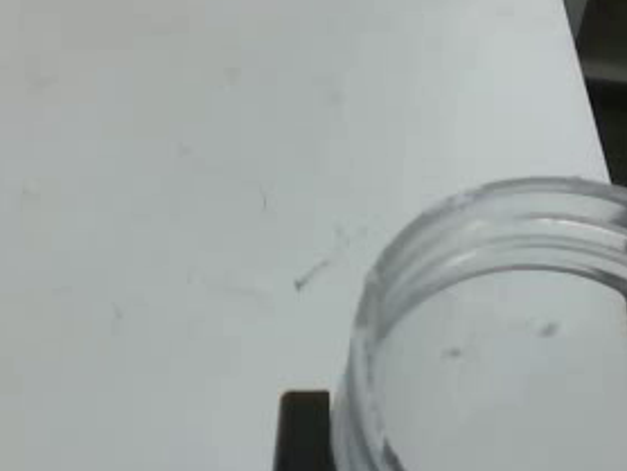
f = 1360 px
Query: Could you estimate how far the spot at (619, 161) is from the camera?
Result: 153.0 cm
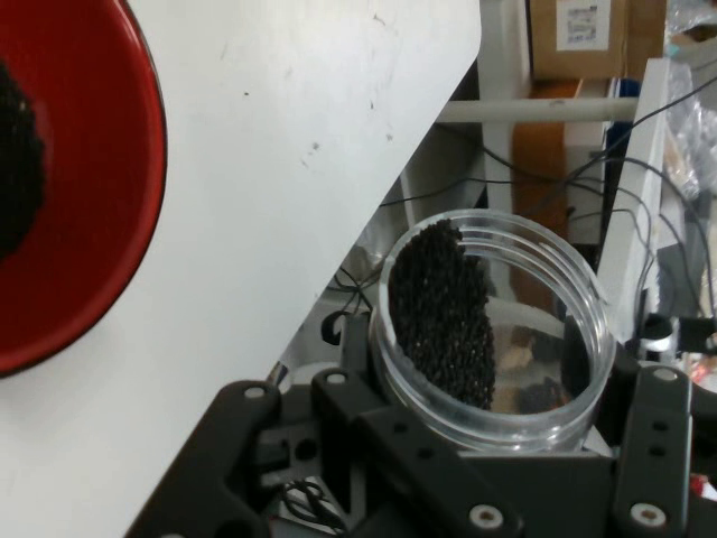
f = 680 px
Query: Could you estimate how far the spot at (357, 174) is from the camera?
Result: 57.3 cm
